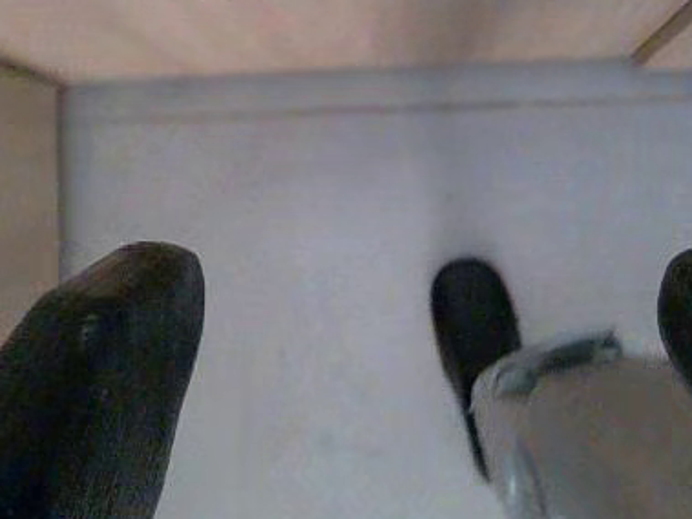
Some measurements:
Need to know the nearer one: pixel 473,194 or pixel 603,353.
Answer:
pixel 603,353
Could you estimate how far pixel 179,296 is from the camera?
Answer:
about 9.3cm
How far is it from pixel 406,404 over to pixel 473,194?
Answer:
about 19.3cm
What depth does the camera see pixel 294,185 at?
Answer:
about 65.4cm
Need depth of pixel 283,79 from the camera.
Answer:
about 64.6cm
